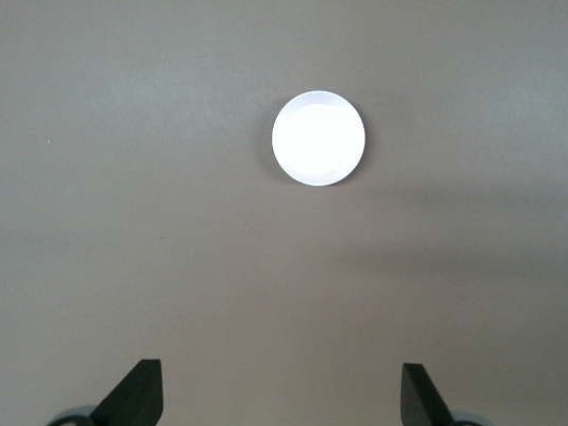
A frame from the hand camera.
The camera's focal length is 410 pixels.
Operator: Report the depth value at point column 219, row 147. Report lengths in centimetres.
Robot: Estimated at 58.7 cm.
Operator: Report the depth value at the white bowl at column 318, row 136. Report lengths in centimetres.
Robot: Estimated at 56.7 cm.
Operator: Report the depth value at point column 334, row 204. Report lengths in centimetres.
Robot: Estimated at 58.6 cm.
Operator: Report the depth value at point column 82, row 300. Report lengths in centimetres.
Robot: Estimated at 64.6 cm.
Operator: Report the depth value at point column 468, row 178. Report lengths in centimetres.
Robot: Estimated at 56.2 cm.
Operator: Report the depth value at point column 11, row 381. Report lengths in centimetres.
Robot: Estimated at 68.2 cm.
